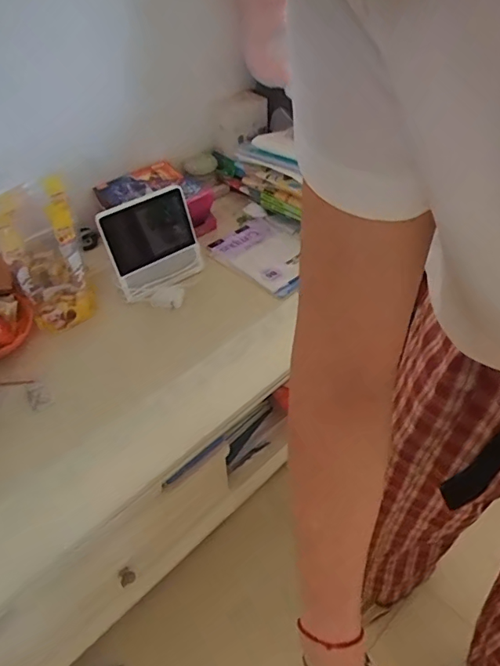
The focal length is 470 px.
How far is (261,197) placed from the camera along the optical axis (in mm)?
1283

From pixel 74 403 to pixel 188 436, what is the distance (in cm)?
22.8

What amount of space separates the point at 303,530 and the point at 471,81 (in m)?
0.28

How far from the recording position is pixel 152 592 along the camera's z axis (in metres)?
1.03

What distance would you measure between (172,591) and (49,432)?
49.5 centimetres

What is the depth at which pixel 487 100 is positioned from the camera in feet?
0.59

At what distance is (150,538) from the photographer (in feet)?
3.04

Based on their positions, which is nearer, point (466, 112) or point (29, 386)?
point (466, 112)

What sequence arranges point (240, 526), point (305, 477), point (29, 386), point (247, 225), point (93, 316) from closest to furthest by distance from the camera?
point (305, 477) → point (29, 386) → point (93, 316) → point (240, 526) → point (247, 225)

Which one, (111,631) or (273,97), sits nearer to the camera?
(111,631)

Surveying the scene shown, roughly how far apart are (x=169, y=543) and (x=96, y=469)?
30.5 cm

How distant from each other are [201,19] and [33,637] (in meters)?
1.34

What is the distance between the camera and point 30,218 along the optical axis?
2.884 feet

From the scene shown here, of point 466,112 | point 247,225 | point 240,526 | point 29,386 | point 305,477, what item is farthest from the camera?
point 247,225

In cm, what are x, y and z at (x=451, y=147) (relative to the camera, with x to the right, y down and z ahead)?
(8.1, -7.5, 19.1)

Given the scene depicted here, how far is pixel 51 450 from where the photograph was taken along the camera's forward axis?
2.641 feet

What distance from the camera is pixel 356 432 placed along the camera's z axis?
12.86 inches

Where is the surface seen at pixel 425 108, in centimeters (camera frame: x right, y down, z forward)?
(6.9, -8.8, 18.5)

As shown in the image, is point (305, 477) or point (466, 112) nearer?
point (466, 112)

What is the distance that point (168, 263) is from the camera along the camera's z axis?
3.611 ft

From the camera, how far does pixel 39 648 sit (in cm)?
82.8

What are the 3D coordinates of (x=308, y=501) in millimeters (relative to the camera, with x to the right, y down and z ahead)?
(41, 118, 330)

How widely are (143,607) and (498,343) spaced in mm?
1003
